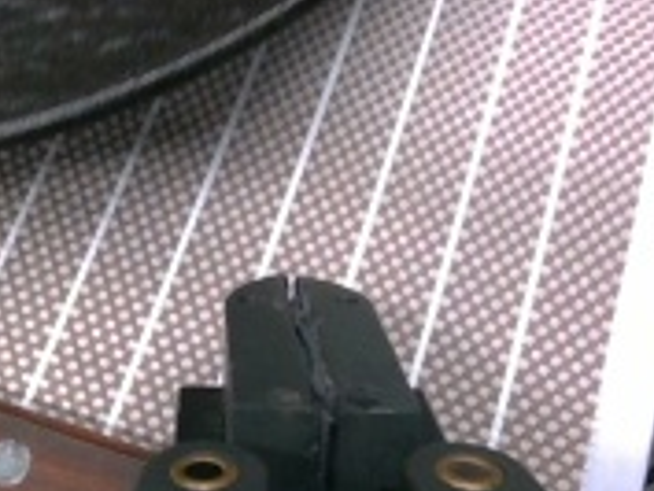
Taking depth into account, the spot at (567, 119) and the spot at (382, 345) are 2.6 inches apart.
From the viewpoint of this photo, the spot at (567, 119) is 5.3 inches away.
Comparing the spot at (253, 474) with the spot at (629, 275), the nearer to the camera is the spot at (253, 474).
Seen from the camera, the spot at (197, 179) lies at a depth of 4.9 inches.
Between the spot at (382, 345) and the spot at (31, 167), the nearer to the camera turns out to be the spot at (382, 345).
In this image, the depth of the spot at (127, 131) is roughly 5.0 inches.
